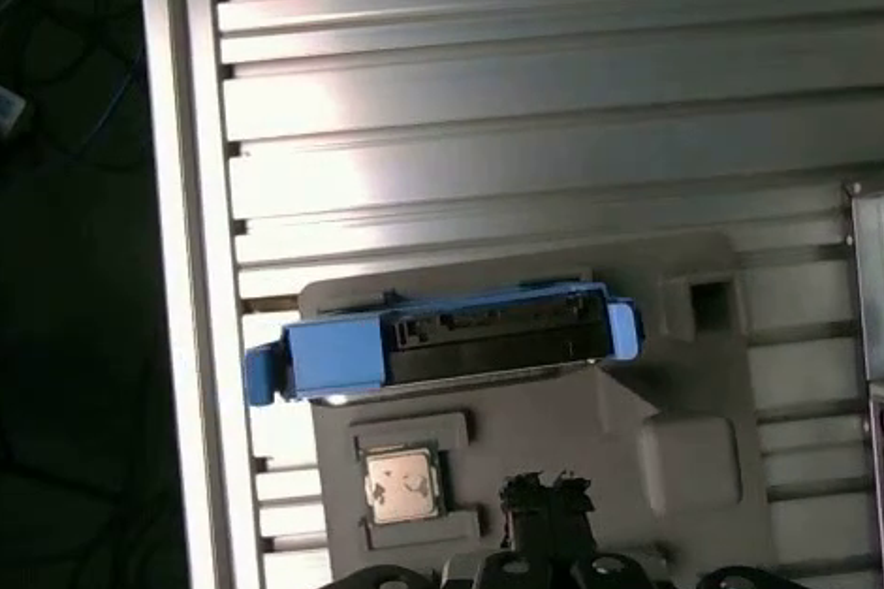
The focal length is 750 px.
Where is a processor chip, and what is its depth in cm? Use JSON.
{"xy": [401, 473], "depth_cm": 34.9}
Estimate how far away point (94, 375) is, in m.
1.164
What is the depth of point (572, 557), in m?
0.124
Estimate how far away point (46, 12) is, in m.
1.180
